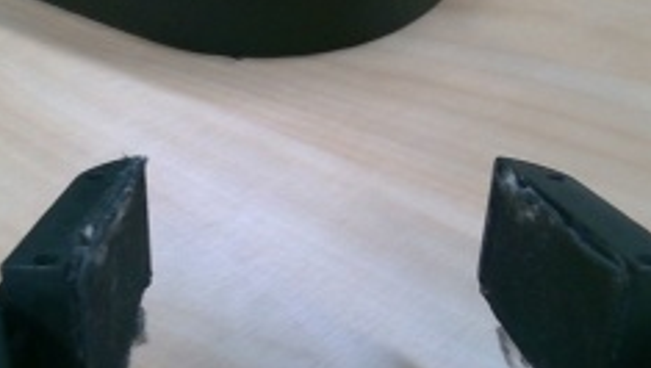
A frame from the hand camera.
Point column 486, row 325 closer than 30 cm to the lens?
yes
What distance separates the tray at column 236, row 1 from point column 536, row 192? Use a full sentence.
From the tray at column 236, row 1 to point column 536, row 192 it is 10.0 cm.
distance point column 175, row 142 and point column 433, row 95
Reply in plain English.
Straight-line distance, point column 175, row 142 to point column 433, row 95: 7.1 cm.
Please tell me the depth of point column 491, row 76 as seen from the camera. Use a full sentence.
The depth of point column 491, row 76 is 17.7 cm.
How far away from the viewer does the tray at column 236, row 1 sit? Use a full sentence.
From the lens, the tray at column 236, row 1 is about 15.6 cm away.
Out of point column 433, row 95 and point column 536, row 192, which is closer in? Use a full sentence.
Between point column 433, row 95 and point column 536, row 192, the one closer to the camera is point column 536, row 192.
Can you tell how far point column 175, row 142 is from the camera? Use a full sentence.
In this image, the depth of point column 175, row 142 is roughly 15.1 cm.
